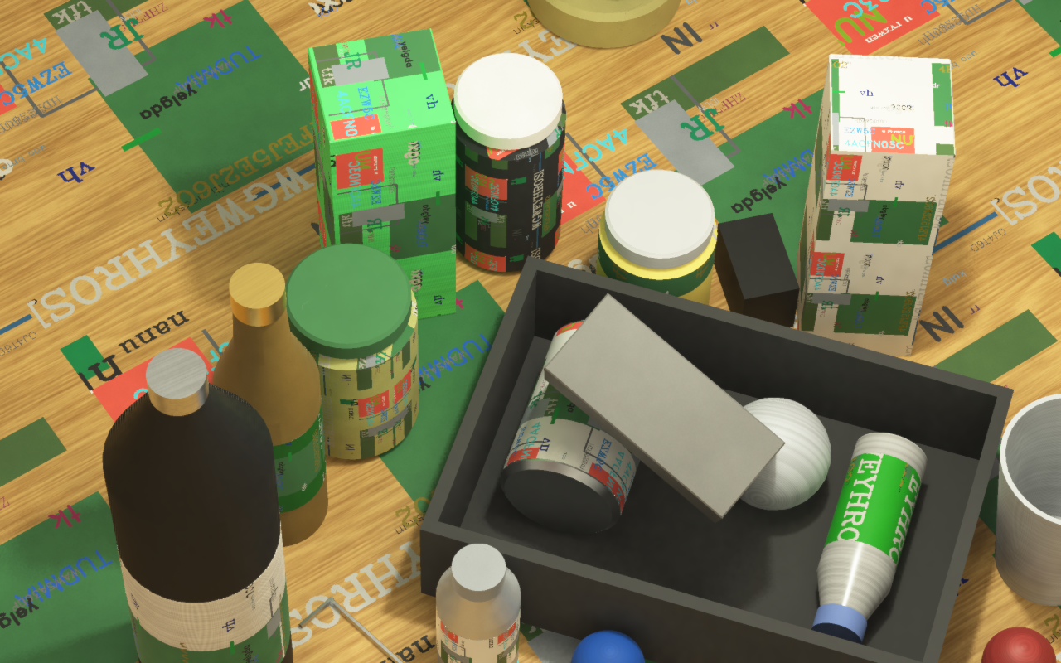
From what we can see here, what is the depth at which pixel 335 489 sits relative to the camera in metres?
1.849

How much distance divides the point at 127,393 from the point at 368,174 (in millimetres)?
225

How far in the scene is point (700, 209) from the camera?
6.044ft

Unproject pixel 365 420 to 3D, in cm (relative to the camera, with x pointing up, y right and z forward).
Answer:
(-5.3, -9.8, 181.9)

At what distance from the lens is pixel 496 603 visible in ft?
5.617

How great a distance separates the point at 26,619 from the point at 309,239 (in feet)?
1.028

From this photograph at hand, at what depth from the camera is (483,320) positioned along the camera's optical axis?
6.293ft

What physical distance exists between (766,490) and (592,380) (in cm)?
14.5

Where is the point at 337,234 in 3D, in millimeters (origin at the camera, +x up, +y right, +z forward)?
(57, -114, 1823)

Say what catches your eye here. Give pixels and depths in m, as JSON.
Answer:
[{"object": "jar", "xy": [358, 345], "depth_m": 1.758}]

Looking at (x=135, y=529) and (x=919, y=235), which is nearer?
(x=135, y=529)

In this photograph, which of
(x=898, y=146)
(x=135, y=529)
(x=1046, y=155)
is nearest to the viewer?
(x=135, y=529)

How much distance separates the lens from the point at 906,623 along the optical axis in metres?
1.802

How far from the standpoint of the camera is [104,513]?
6.024 ft

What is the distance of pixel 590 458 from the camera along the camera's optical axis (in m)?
1.777

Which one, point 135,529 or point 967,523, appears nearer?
point 135,529

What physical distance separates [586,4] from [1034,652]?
538 millimetres

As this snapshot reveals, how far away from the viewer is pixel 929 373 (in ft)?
5.949
